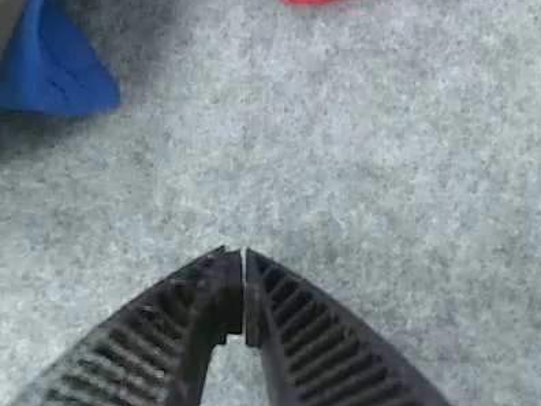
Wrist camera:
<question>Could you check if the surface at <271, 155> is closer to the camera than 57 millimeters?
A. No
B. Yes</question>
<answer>A</answer>
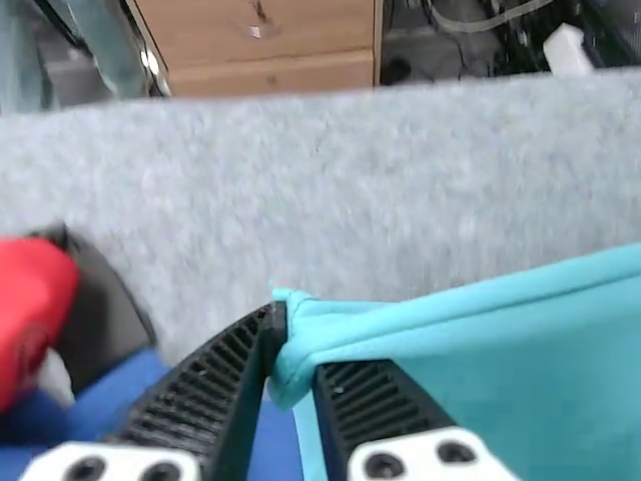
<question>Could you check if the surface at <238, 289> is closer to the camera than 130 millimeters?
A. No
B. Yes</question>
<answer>A</answer>
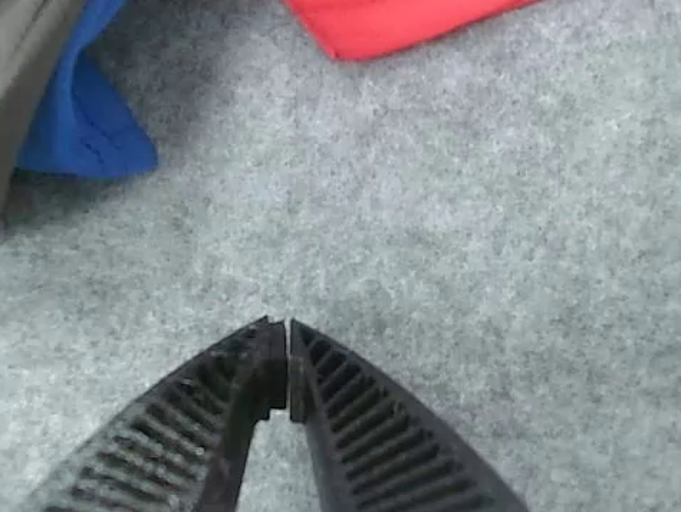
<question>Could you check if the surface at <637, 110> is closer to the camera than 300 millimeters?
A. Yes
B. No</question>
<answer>A</answer>
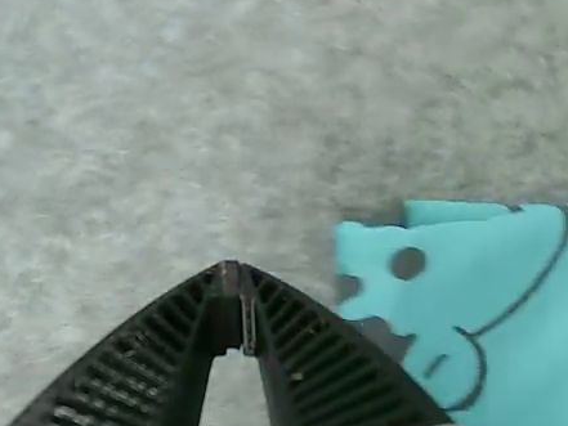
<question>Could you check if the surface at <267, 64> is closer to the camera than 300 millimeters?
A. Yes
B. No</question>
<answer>A</answer>
